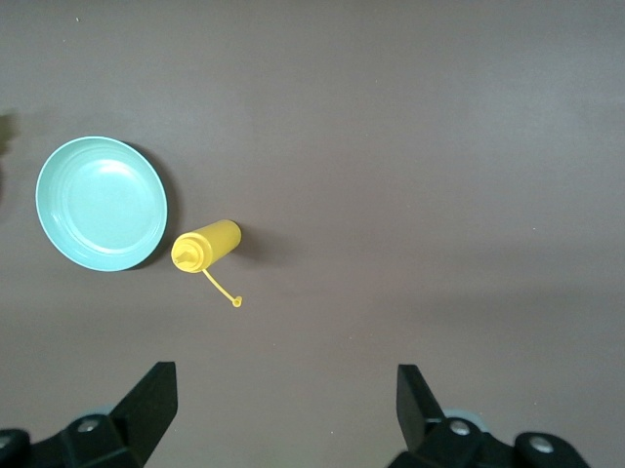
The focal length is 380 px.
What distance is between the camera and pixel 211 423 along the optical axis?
2.074ft

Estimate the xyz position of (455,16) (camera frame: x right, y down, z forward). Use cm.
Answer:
(18.9, -29.5, 50.2)

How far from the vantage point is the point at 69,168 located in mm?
558

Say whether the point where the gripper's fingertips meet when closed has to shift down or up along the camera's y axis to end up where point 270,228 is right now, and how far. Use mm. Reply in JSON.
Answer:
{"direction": "up", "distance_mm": 70}

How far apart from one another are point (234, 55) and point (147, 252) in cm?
31.1

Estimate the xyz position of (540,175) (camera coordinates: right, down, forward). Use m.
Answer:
(0.319, -0.085, 0.531)

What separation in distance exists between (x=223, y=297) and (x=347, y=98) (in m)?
0.35

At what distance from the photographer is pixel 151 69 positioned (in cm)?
53.8

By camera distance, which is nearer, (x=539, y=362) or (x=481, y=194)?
(x=481, y=194)

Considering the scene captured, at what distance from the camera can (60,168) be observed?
55.5 centimetres

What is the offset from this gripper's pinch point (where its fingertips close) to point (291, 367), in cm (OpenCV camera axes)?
(-2.7, 15.1, 44.1)

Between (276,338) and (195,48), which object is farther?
(276,338)

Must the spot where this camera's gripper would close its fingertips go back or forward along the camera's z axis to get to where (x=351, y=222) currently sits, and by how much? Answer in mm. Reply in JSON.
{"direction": "forward", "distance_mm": 394}

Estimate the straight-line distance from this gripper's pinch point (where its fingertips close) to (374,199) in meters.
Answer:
0.41

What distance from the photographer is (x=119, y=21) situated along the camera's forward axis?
529 mm

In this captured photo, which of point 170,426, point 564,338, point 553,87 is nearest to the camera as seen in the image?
point 553,87

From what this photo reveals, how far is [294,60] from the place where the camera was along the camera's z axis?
524 millimetres

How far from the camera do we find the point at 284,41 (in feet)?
1.71

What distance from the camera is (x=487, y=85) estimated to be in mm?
515

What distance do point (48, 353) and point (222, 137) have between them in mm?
469

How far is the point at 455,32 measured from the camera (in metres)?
0.51

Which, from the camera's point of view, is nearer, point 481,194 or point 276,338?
point 481,194

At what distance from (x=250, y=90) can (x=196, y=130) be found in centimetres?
9.7

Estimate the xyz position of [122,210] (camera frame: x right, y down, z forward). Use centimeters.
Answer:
(-29.2, -3.9, 57.0)

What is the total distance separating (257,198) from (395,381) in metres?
0.36

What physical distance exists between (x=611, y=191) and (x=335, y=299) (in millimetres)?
423

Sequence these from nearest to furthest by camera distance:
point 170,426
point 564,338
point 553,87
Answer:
1. point 553,87
2. point 564,338
3. point 170,426
